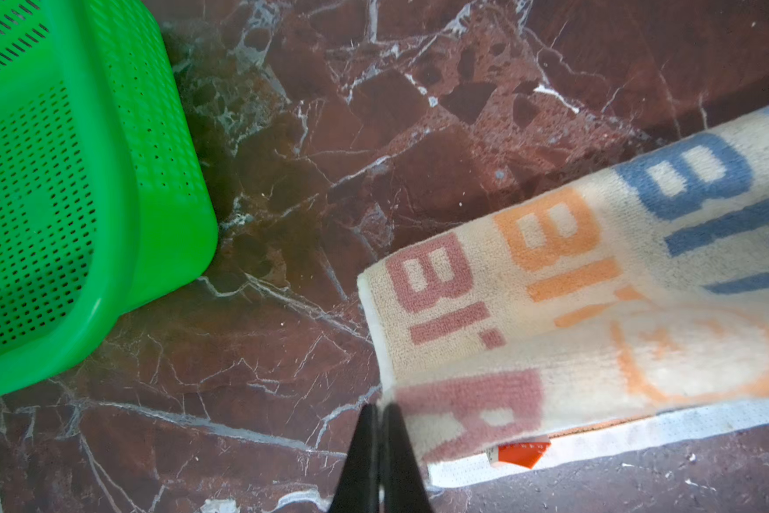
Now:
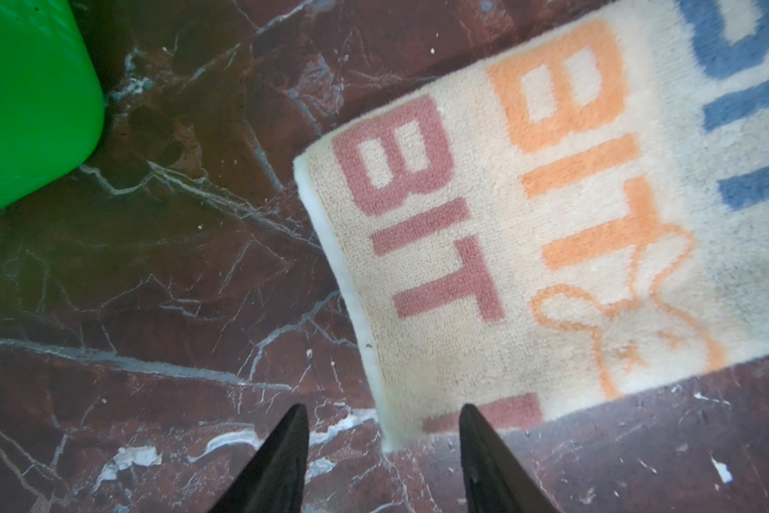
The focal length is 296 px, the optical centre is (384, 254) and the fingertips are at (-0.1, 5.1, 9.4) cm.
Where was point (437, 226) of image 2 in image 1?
[463, 323]
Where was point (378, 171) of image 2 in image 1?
[416, 279]
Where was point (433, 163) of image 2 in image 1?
[457, 276]
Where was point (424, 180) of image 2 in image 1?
[450, 287]
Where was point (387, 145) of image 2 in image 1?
[423, 263]
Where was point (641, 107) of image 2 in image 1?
[612, 239]
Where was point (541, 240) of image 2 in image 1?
[549, 334]
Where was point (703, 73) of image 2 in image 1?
[654, 216]
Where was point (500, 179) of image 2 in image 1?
[509, 288]
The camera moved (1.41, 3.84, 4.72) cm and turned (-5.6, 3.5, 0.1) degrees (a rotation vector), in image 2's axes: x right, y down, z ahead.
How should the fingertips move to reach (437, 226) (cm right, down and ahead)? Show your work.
Match in image 1: (463, 323)
Lens distortion: small, but non-square pixels can throw off triangulation
Estimated depth ~ 12.6 cm
Right of the camera = (x - centre x) * depth / focal length = (437 - 384) * 12.6 / 296 = 2.3 cm
Down from the camera = (y - centre y) * depth / focal length = (226 - 254) * 12.6 / 296 = -1.2 cm
From the fingertips = (right, down, depth) - fingertips = (2.3, -1.2, 12.6) - (-0.1, 5.1, 9.4) = (2.4, -6.3, 3.2) cm
Between the fingers? no
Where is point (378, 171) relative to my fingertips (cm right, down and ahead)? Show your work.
Match in image 1: (416, 279)
Lens distortion: small, but non-square pixels can throw off triangulation
Estimated depth ~ 12.0 cm
Right of the camera ~ -0.2 cm
Down from the camera ~ -3.2 cm
From the fingertips = (right, down, depth) - fingertips = (-0.2, -3.2, 12.0) - (-0.1, 5.1, 9.4) = (-0.1, -8.3, 2.6) cm
Between the fingers? no
